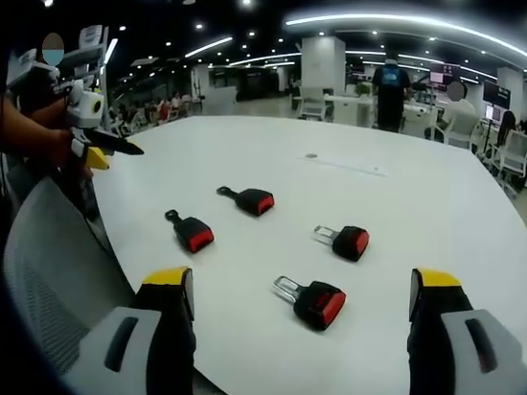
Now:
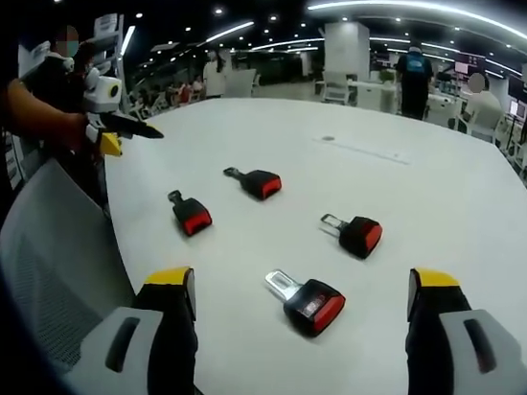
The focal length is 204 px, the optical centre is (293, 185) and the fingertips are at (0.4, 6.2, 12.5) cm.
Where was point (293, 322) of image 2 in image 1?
[303, 319]
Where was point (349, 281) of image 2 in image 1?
[345, 281]
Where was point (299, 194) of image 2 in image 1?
[291, 209]
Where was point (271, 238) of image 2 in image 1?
[271, 249]
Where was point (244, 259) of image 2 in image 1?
[249, 270]
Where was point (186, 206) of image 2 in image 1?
[186, 225]
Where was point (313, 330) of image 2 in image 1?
[323, 323]
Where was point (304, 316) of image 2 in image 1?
[314, 311]
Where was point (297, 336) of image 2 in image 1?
[307, 331]
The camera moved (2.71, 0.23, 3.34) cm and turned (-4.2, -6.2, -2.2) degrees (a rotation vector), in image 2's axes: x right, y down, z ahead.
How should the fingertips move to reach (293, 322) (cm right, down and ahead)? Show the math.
In image 1: (303, 319)
Lens distortion: large, but it mostly cancels out here
Without the rotation = (303, 319) rotated by (4.2, 6.2, 2.2) degrees = (320, 300)
Parallax in x = 320 - 293 = 27 px
Pixels from centre = 320 - 293 = 27 px
Depth = (focal length · move right - pixels from centre · move ahead) / parallax = (204 · 2.71 - 27 · 3.34) / 27 = (552.84 - 90.18) / 27 = 462.66 / 27 = 17.1 cm
Right of the camera ≈ 0.0 cm
Down from the camera ≈ 13.7 cm
Offset = (right, down, depth) - fingertips = (0.0, 13.7, 17.1) - (0.4, 6.2, 12.5) = (-0.4, 7.5, 4.6) cm
Between the fingers? no
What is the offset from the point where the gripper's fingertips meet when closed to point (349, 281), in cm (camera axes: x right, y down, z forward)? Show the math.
In image 1: (345, 281)
Lens distortion: large, but it mostly cancels out here
Without the rotation = (345, 281) rotated by (4.2, 6.2, 2.2) degrees = (364, 268)
Parallax in x = 364 - 349 = 15 px
Pixels from centre = 364 - 293 = 71 px
Depth = (focal length · move right - pixels from centre · move ahead) / parallax = (204 · 2.71 - 71 · 3.34) / 15 = (552.84 - 237.14) / 15 = 315.7 / 15 = 21.0 cm
Right of the camera ≈ 6.5 cm
Down from the camera ≈ 10.9 cm
Offset = (right, down, depth) - fingertips = (6.5, 10.9, 21.0) - (0.4, 6.2, 12.5) = (6.1, 4.7, 8.5) cm
Between the fingers? no
